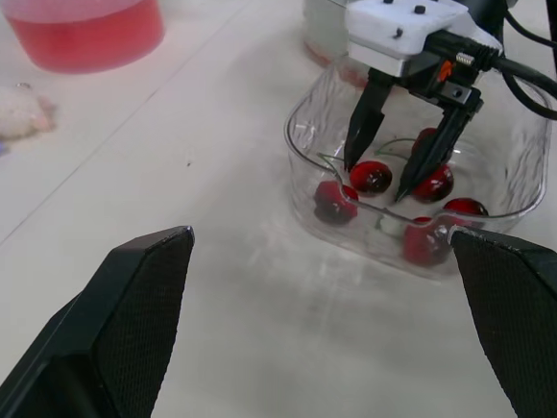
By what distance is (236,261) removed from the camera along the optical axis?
0.257 metres

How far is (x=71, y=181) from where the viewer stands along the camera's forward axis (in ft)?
1.021

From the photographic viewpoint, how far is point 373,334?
0.221 m

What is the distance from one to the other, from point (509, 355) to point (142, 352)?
0.072 m

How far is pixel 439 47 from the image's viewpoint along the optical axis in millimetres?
184

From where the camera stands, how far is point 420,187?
0.894 feet

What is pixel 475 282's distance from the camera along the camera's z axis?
0.289ft

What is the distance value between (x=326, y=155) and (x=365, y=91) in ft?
0.213

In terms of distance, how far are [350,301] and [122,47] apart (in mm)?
366

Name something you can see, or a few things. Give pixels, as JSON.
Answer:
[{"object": "clear bowl", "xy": [522, 163]}]

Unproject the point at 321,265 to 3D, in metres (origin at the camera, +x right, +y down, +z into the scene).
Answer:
(0.029, 0.038, 0.253)

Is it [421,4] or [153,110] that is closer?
[421,4]

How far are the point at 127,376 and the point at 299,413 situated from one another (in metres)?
0.155

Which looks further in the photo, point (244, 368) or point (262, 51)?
point (262, 51)

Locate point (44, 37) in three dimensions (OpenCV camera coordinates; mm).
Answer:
(-239, -175, 388)

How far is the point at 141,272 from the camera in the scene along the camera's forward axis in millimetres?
70

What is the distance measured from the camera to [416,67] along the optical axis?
0.614 ft
